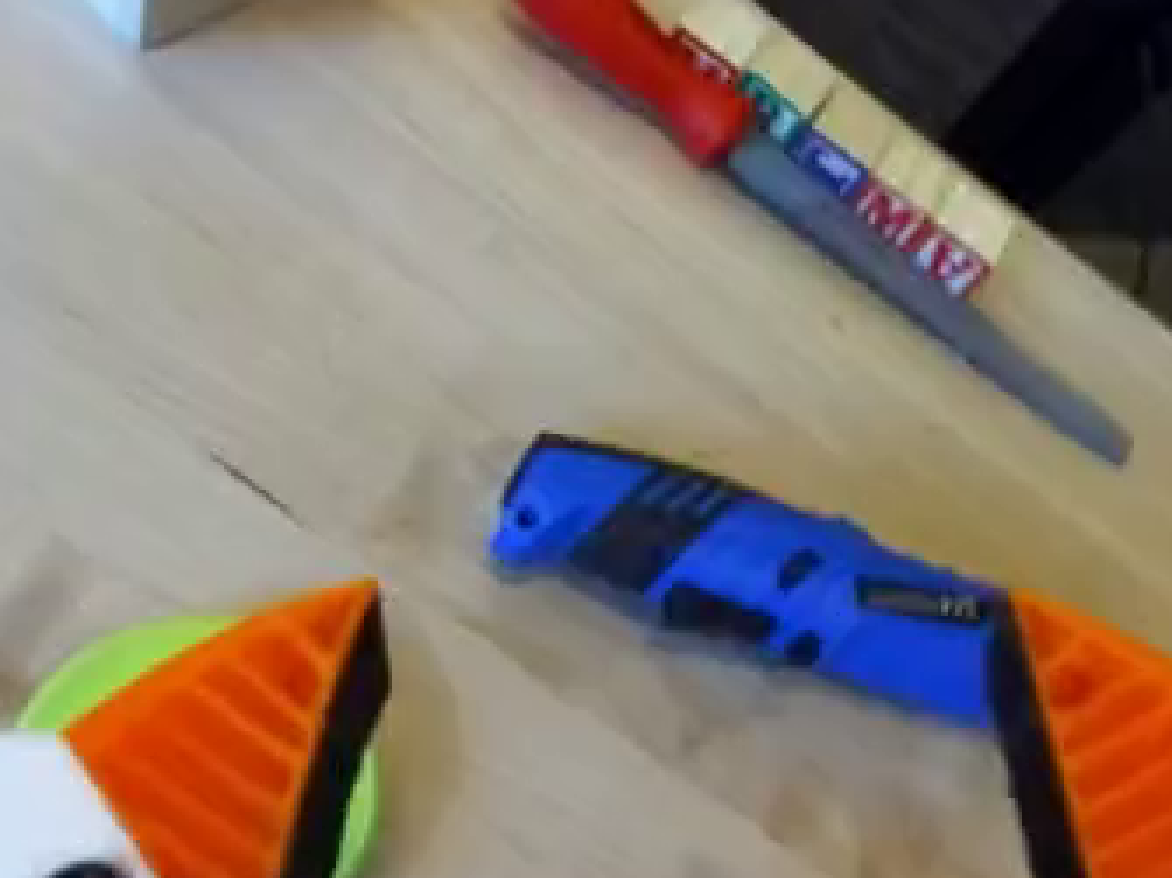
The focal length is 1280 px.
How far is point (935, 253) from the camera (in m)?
0.495
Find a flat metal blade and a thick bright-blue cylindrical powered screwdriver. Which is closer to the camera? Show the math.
Flat metal blade: at (893, 271), depth ≈ 49.6 cm
Thick bright-blue cylindrical powered screwdriver: at (746, 582), depth ≈ 37.8 cm
Depths: 37.8 < 49.6
Closer to the camera: thick bright-blue cylindrical powered screwdriver
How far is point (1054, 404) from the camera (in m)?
0.508
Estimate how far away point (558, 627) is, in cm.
38.7
